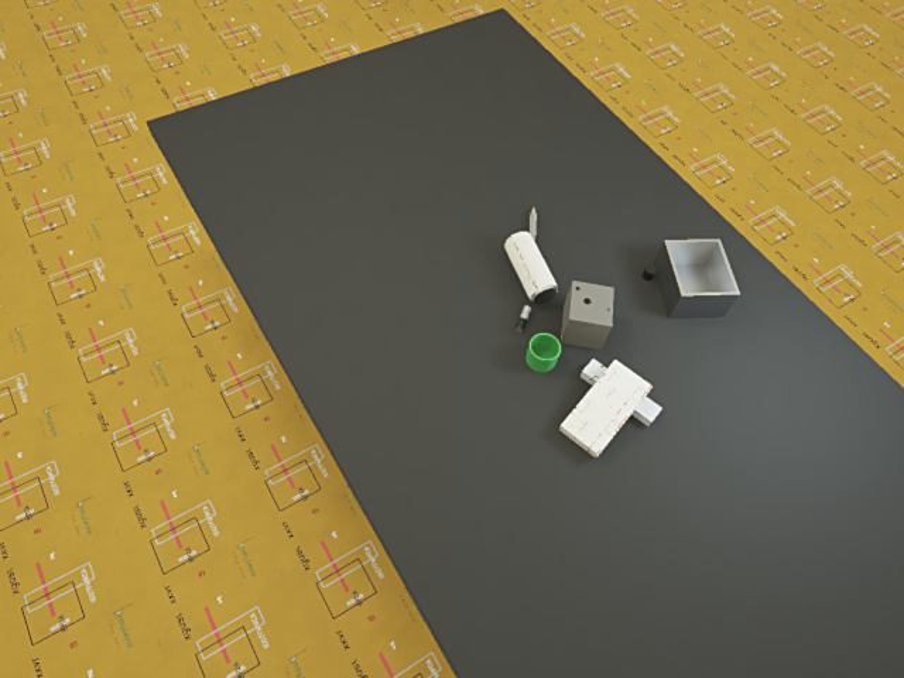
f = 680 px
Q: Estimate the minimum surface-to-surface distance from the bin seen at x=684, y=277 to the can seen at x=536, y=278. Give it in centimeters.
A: 20
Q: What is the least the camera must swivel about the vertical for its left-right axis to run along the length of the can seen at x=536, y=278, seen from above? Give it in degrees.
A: 71
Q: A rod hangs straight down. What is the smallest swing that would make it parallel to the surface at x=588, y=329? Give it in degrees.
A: 1
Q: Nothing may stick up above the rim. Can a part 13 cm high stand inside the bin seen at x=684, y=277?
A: nope
